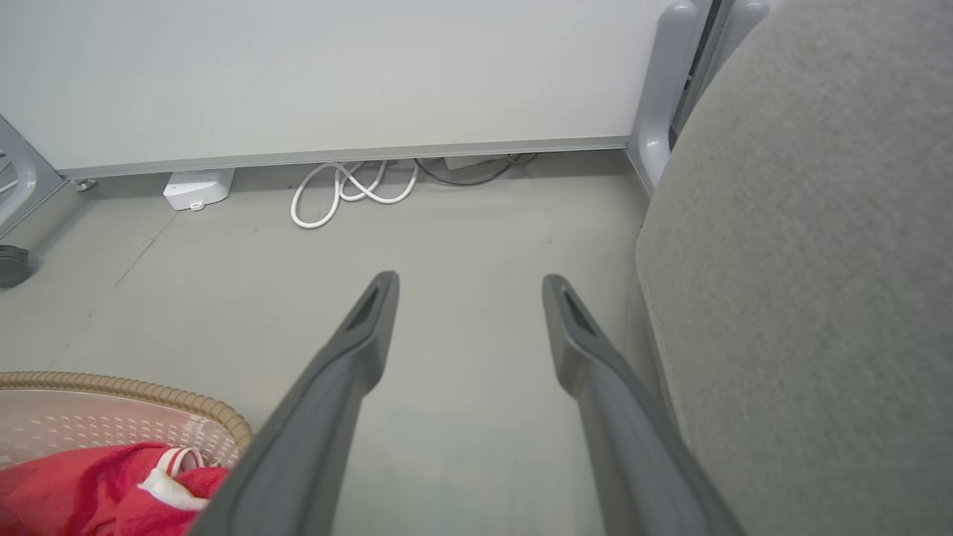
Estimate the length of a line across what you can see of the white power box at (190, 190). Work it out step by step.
Actual size ≈ 10.2 cm
Opposite edges: (163, 193), (229, 188)
Size in the image = √((229 - 163)² + (193 - 188)²) = 66 px
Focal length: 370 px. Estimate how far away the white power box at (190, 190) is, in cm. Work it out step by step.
Distance = focal length × actual size / size in the image = 370 × 10.2 / 66 = 57.2 cm
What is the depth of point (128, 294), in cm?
48.3
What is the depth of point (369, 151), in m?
0.529
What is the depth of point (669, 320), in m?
0.235
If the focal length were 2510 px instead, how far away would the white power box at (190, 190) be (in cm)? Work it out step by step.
Distance = focal length × actual size / size in the image = 2510 × 10.2 / 66 = 387.9 cm
